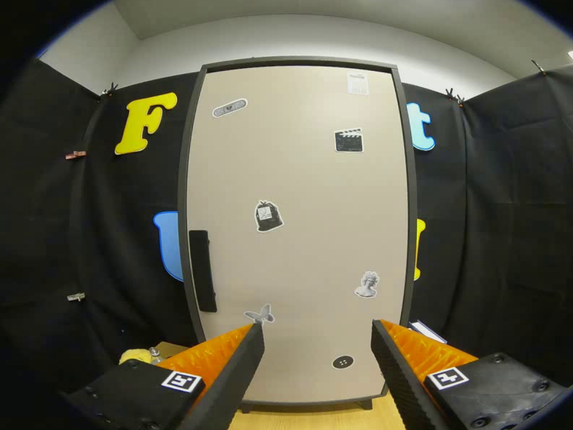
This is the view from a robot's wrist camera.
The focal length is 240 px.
Measured from the camera, the black vertical handle near x=203, y=270 is 13.2 inches away.
Measured from the camera, pixel x=375, y=386 is 13.6 inches away.
Measured from the camera, the shoe cabinet near x=298, y=230 is 13.5 inches away.
Measured from the camera, pixel x=265, y=249 is 13.5 inches away.
